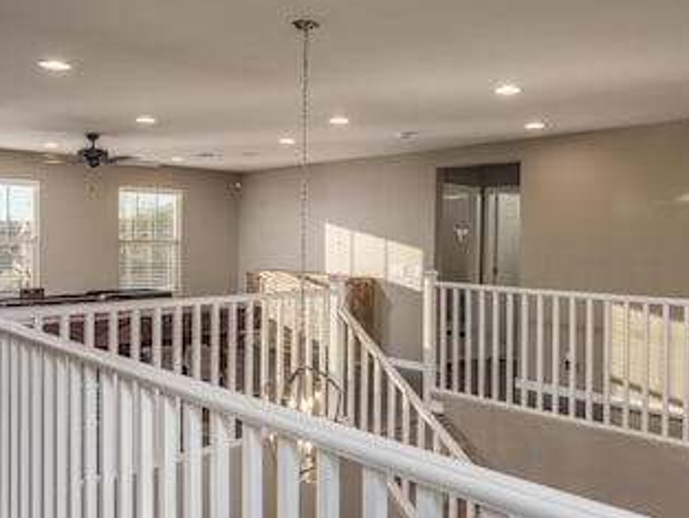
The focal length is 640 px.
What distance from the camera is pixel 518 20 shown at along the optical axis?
9.50 ft

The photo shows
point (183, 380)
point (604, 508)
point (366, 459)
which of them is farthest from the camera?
point (183, 380)

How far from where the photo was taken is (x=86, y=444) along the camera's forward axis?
2.07 metres

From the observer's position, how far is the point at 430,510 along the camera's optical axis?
41.8 inches

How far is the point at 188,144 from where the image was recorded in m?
6.98

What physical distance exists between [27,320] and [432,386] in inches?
121

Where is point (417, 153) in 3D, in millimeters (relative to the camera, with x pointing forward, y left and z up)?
(7384, -853, 1231)

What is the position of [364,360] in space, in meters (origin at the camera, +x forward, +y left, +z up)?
(4.15, -0.13, -0.65)

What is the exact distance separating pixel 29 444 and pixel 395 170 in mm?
5775

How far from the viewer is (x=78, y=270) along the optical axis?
821 cm

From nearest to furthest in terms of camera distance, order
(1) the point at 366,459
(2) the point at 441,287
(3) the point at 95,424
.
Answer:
(1) the point at 366,459, (3) the point at 95,424, (2) the point at 441,287

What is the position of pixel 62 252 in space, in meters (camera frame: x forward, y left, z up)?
(8.07, 3.49, 0.09)

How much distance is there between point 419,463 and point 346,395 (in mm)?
3028

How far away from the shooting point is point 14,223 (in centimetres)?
774

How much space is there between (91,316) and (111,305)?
0.12 metres

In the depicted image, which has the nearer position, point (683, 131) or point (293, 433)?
point (293, 433)

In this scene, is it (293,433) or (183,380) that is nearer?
(293,433)

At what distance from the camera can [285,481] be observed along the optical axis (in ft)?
4.38

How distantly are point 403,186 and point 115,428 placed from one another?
19.5 ft

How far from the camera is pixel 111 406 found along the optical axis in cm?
196

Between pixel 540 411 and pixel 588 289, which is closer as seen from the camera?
pixel 540 411

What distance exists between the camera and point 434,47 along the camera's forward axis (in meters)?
3.32

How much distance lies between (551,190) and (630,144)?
865mm
